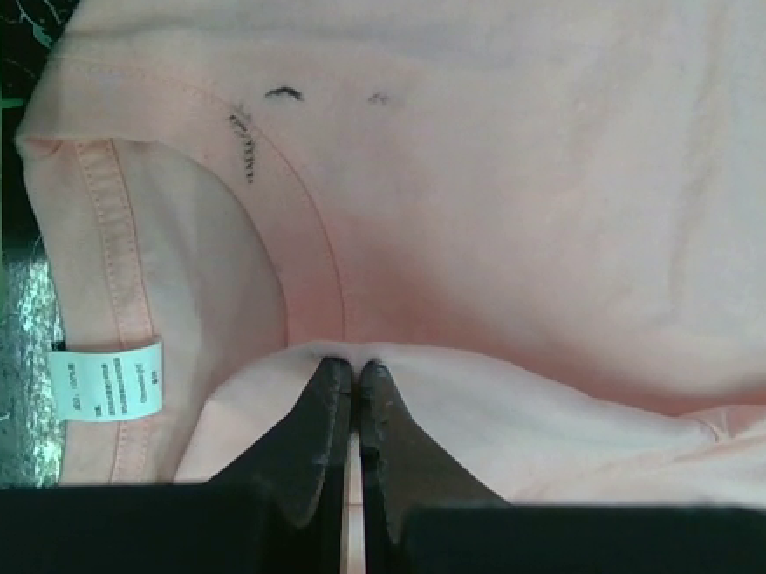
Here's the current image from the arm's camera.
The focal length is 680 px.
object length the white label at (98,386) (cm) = 3
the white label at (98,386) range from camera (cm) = 22
